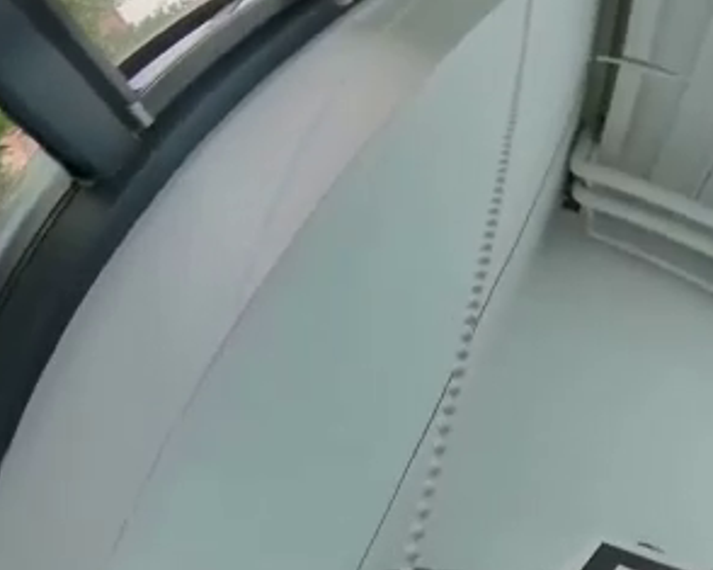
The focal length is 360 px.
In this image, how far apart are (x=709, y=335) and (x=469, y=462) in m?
1.50

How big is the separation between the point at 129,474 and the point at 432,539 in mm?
1516

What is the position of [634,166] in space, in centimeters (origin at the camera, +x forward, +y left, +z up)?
(174.3, -147.5, 75.0)

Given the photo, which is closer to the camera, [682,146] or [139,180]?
[139,180]

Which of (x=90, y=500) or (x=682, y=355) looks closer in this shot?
(x=90, y=500)

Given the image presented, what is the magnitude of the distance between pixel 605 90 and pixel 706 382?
1552 millimetres

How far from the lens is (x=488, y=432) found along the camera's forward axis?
4.941 feet

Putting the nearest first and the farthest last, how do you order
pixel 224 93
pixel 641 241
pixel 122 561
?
pixel 122 561, pixel 224 93, pixel 641 241

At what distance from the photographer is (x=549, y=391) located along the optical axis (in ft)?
5.04

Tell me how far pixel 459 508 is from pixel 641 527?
86.6cm

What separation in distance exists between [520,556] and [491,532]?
17.2 cm

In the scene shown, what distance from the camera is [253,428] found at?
31.6 centimetres

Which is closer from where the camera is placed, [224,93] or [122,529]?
[122,529]

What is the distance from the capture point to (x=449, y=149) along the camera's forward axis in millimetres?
491

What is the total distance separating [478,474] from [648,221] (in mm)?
1547

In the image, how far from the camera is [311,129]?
0.39 metres

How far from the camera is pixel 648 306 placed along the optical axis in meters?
1.62

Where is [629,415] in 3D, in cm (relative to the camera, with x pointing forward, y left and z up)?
(136.6, -128.9, -55.0)

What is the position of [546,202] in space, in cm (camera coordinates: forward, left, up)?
(151.2, -80.7, 39.3)

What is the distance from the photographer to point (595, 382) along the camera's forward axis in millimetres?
1499

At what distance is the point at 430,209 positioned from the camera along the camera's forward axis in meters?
0.51

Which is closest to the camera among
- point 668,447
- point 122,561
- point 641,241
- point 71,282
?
point 122,561

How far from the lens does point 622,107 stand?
1.43 meters
